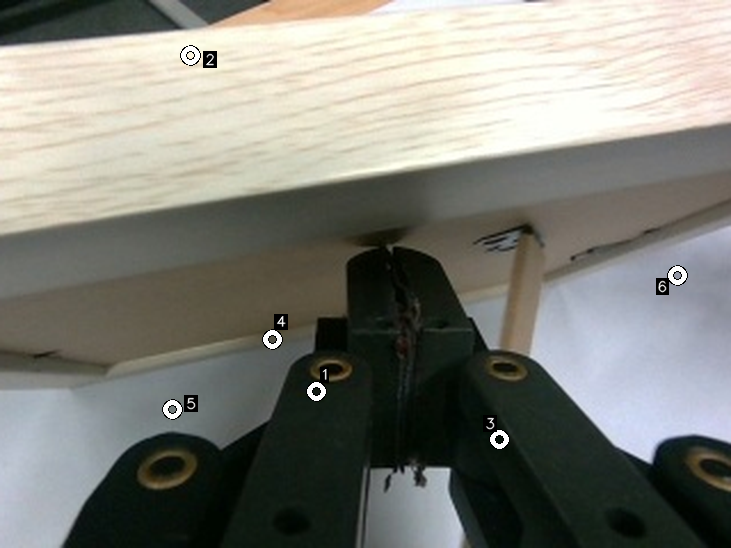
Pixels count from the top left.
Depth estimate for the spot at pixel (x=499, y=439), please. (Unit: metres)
0.063
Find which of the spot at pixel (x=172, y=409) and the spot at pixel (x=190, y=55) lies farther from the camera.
spot at pixel (x=172, y=409)
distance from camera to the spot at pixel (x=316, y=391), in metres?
0.068
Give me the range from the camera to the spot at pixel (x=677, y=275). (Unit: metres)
0.291
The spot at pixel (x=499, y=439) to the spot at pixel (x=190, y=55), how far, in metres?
0.070
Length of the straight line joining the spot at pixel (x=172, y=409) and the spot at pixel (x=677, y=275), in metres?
0.282
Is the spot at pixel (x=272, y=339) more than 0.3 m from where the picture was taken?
no
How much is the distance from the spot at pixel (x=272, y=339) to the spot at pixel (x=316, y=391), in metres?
0.180
